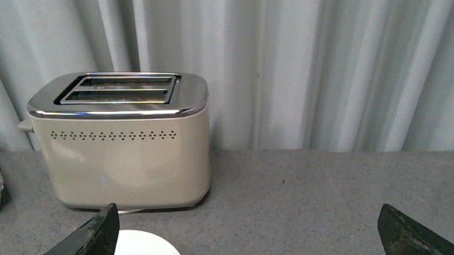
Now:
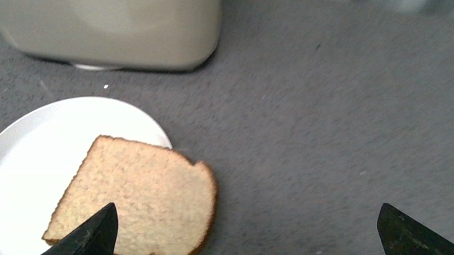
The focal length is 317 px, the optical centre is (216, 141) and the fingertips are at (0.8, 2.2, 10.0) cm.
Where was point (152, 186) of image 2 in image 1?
out of view
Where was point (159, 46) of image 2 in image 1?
[169, 190]
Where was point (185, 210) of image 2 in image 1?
out of view
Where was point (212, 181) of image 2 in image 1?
out of view
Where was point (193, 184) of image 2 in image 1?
out of view
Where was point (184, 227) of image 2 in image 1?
out of view
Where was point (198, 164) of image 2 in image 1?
out of view
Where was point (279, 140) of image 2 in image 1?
[264, 249]
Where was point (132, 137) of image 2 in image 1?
out of view
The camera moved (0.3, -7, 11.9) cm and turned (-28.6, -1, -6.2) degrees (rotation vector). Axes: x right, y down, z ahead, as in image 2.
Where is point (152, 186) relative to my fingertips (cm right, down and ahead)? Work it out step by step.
Same point in image 1: out of view, so can't triangulate
Depth by eye ≈ 27.2 cm
Right of the camera = (x - centre x) * depth / focal length = (152 - 216) * 27.2 / 317 = -5.5 cm
Down from the camera = (y - centre y) * depth / focal length = (186 - 141) * 27.2 / 317 = 3.9 cm
Offset = (right, down, depth) - fingertips = (-5.5, 3.9, 27.2) - (0.8, 2.2, 10.0) = (-6.3, 1.7, 17.2) cm
Between the fingers? no
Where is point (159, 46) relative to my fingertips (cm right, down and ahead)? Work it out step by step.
Same point in image 1: (169, 190)
Lens distortion: small
With the camera's turn undone = (169, 190) rotated by (28.6, 1, 6.2) degrees = (176, 22)
Parallax in y = 22 - 46 = -24 px
Pixels from centre = 22 - 141 = -119 px
Depth = (focal length * move down - pixels from centre * move ahead) / parallax = (317 * (-7) - (-119) * 11.9) / (-24) = (-2219 - (-1416.1)) / (-24) = -802.9 / (-24) = 33.5 cm
Right of the camera = (x - centre x) * depth / focal length = (159 - 216) * 33.5 / 317 = -6.0 cm
Down from the camera = (y - centre y) * depth / focal length = (46 - 141) * 33.5 / 317 = -10.0 cm
Offset = (right, down, depth) - fingertips = (-6.0, -10.0, 33.5) - (0.8, 2.2, 10.0) = (-6.8, -12.2, 23.5) cm
Between the fingers? no
